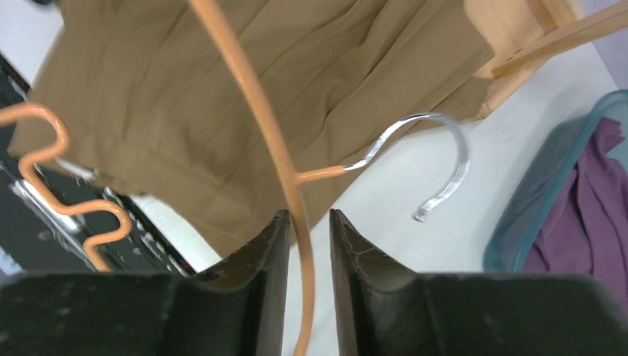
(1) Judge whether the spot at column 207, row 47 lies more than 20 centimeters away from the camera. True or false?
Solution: True.
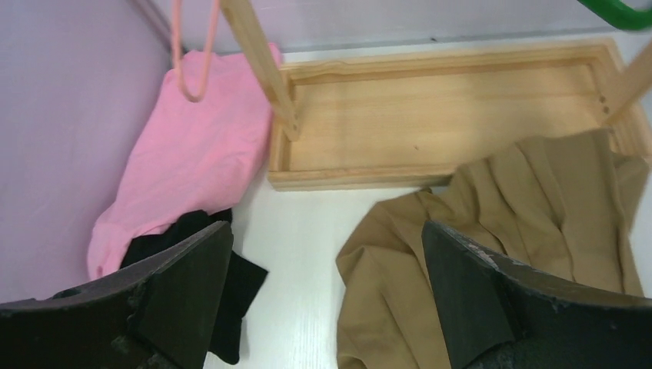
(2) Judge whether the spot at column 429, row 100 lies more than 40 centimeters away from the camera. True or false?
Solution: True.
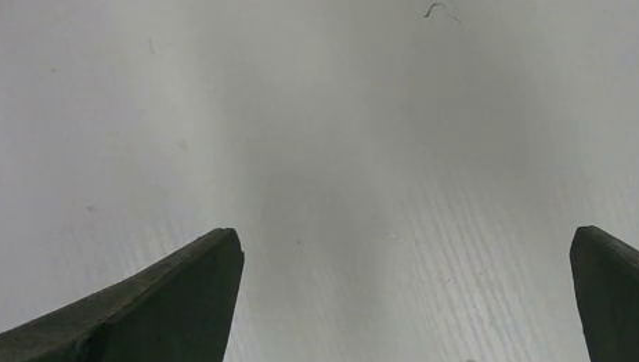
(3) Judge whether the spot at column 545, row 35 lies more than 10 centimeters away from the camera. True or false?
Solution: True.
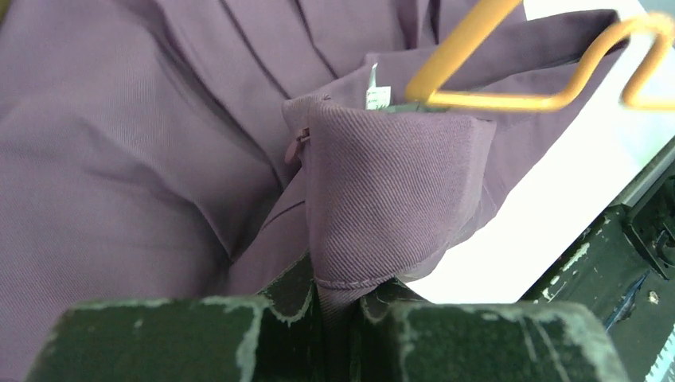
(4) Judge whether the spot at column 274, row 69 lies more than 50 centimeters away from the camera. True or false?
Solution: False.
